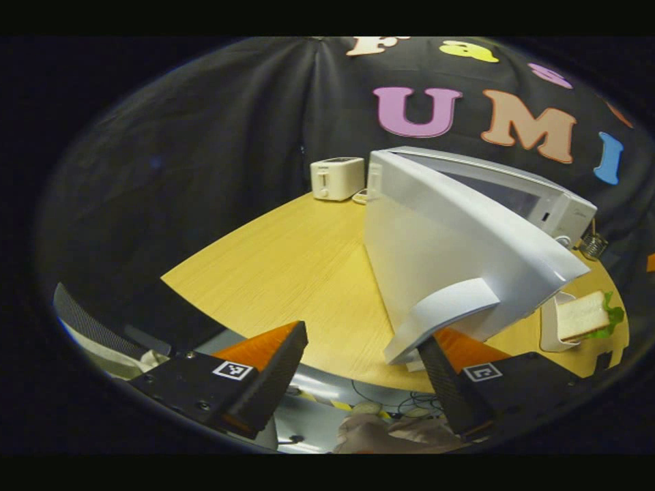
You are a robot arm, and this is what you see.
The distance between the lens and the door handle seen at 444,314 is 9.4 cm.
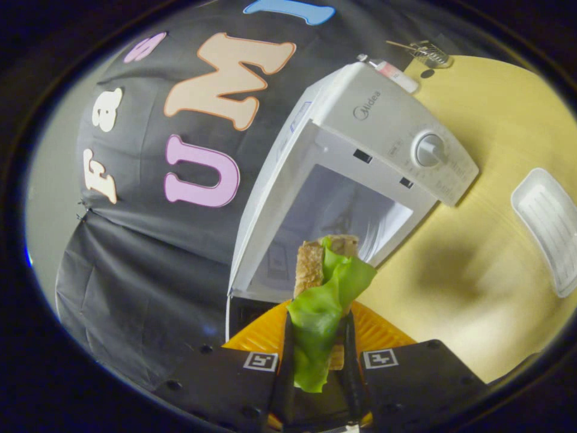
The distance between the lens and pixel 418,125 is 13.5 cm.
